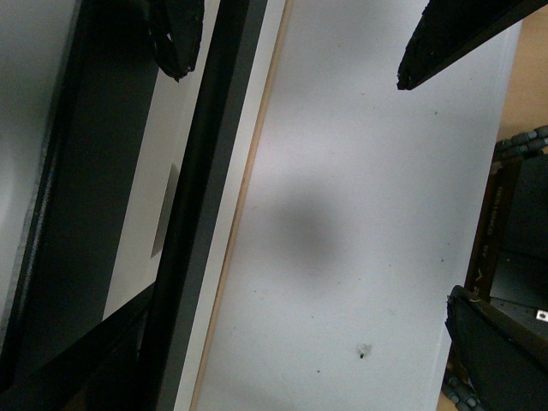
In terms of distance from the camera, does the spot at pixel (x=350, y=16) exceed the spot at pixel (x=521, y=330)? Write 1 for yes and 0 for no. 1
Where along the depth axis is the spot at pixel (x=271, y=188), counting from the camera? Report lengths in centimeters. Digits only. 23.9
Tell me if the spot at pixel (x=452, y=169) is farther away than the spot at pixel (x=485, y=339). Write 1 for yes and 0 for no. 1
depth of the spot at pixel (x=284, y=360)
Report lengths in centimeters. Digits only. 23.5
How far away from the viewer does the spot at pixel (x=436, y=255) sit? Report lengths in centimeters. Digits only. 21.8
